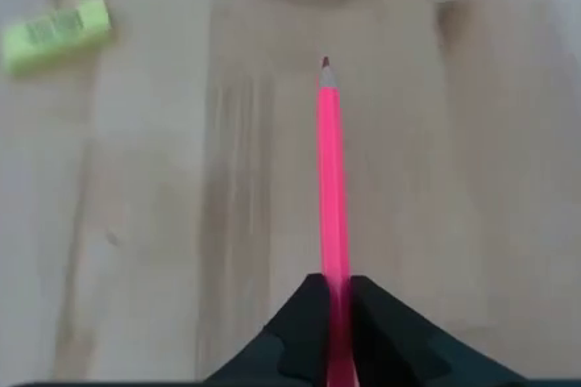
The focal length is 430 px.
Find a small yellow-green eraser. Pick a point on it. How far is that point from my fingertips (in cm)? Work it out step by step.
Where the fingertips would meet: at (340, 297), depth ≈ 11.0 cm
Small yellow-green eraser: at (57, 33), depth ≈ 17.3 cm
Ahead = object depth - fingertip depth = 17.3 - 11.0 = 6.3 cm
Right of the fingertips ≈ -11.0 cm
Down from the fingertips ≈ -9.7 cm
Total distance = sqrt(ahead^2 + right^2 + down^2) = sqrt(6.3^2 + (-11.0)^2 + (-9.7)^2) = 16.0 cm
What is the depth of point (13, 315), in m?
0.139
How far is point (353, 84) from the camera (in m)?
0.160
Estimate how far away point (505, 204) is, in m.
0.139
